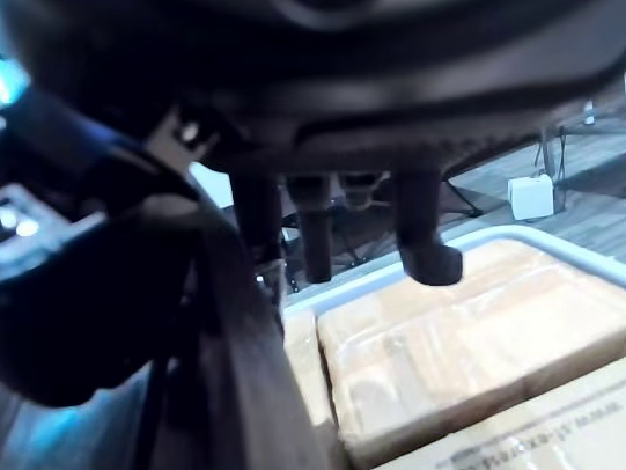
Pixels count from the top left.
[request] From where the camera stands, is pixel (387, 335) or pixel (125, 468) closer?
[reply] pixel (125, 468)
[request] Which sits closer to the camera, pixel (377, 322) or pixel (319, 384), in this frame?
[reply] pixel (319, 384)
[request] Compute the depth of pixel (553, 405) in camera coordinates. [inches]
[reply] roughly 8.3 inches
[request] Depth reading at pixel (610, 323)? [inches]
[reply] roughly 9.5 inches
